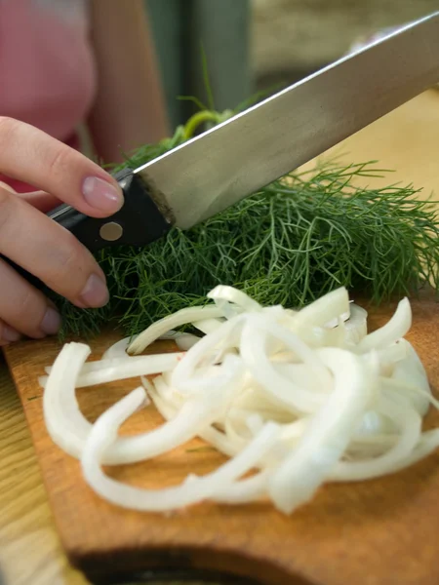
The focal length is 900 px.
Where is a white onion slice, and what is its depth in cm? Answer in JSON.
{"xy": [169, 493], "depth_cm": 24.0}
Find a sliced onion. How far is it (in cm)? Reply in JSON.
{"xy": [171, 325], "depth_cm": 29.9}
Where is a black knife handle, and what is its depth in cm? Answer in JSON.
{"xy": [120, 223], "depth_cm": 30.5}
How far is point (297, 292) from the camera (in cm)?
31.6
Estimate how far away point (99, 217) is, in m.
0.300
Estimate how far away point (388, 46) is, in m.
0.316
